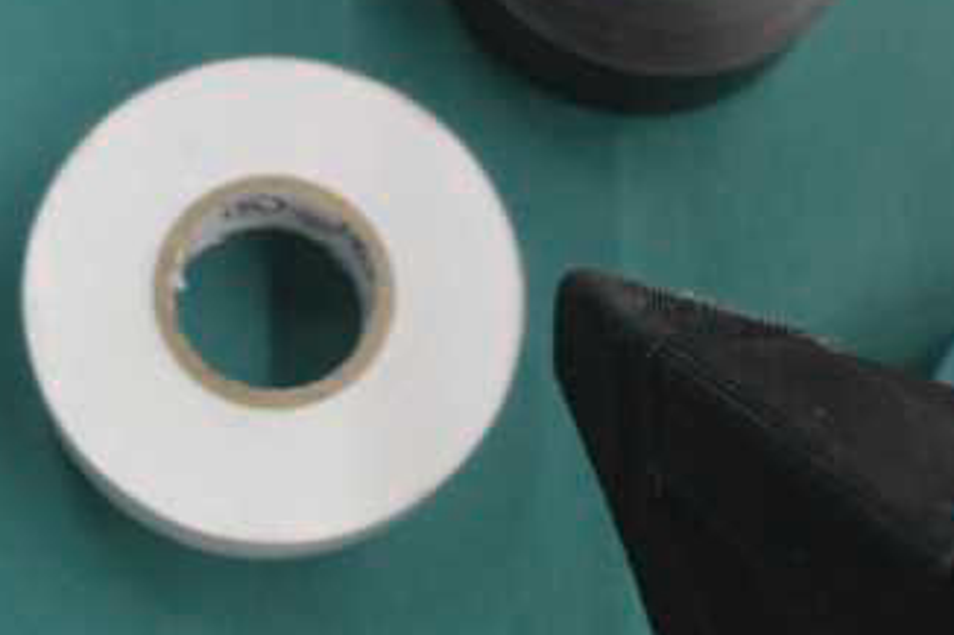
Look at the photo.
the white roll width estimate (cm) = 7.4
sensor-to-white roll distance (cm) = 28.6
